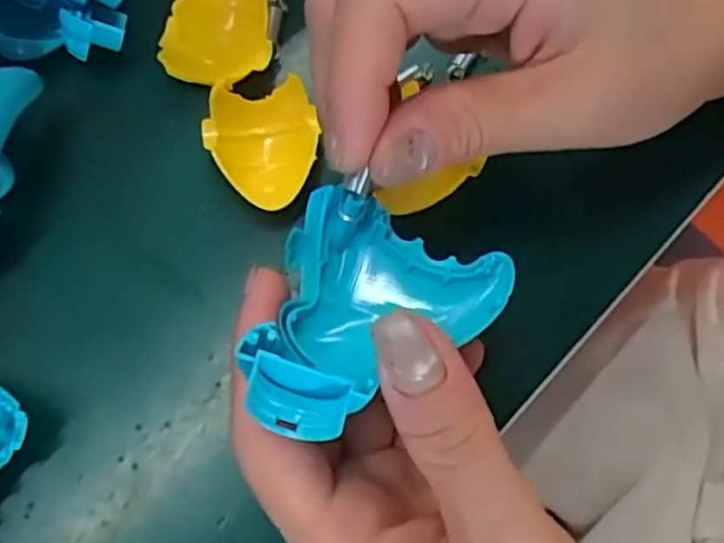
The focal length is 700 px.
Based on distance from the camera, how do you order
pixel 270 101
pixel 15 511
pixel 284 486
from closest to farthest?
pixel 284 486 → pixel 15 511 → pixel 270 101

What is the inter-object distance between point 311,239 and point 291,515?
0.230ft

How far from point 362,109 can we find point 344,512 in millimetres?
94

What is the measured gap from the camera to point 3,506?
213 millimetres

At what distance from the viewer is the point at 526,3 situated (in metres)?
0.157

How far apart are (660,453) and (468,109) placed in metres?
0.260

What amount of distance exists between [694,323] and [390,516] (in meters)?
0.262

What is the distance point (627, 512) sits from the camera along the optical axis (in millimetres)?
371

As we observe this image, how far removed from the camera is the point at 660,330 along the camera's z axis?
1.173 ft

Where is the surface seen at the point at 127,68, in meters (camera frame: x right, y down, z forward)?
(-0.085, -0.074, 0.253)

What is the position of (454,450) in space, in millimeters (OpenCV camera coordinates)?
(20, 39, 151)

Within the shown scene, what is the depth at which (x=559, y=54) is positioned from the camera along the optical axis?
0.170 m

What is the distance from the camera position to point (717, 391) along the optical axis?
35.1cm

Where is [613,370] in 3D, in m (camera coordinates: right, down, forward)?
(0.125, 0.049, 0.347)

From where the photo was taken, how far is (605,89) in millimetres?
175

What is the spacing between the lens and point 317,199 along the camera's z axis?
185 millimetres

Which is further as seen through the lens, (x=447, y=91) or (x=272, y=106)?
(x=272, y=106)

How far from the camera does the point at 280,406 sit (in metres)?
0.159

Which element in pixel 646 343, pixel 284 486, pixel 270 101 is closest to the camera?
pixel 284 486

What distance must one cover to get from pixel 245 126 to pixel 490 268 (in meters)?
0.107

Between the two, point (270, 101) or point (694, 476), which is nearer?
point (270, 101)

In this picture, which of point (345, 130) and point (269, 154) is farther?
point (269, 154)

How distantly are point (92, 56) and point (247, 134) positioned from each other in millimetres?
64
